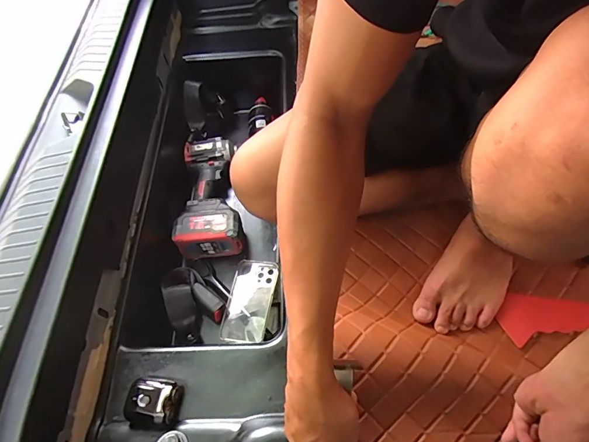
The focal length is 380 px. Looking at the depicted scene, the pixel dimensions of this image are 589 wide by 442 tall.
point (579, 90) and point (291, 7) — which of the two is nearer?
point (579, 90)

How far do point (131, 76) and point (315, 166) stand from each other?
0.477 m

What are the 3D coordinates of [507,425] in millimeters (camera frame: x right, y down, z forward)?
(248, 238, 443)

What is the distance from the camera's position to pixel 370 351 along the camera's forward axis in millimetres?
460

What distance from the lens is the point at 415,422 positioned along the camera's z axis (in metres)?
0.451

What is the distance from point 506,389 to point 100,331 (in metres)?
0.538

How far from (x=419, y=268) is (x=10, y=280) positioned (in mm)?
536

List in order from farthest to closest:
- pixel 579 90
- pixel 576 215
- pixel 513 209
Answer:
pixel 513 209
pixel 576 215
pixel 579 90

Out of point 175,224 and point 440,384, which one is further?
point 175,224

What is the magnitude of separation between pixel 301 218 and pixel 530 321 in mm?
381

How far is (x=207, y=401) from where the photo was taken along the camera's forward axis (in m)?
0.507

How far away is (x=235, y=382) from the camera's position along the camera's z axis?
20.12 inches

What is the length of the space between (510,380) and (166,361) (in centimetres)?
45.1

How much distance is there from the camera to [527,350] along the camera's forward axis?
0.508m

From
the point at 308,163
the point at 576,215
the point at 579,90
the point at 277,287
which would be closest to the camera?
the point at 579,90

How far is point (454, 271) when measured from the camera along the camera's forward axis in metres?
0.539

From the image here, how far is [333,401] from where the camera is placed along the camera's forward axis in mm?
359

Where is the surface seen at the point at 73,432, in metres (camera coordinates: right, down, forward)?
(-0.269, 0.258, 0.464)

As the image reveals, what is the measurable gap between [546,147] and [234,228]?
0.585 meters

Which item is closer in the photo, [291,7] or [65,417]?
[65,417]

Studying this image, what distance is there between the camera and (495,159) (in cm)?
21.2

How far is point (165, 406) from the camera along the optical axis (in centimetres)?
48.5

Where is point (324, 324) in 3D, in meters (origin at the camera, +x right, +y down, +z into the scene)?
(0.029, 0.099, 0.364)
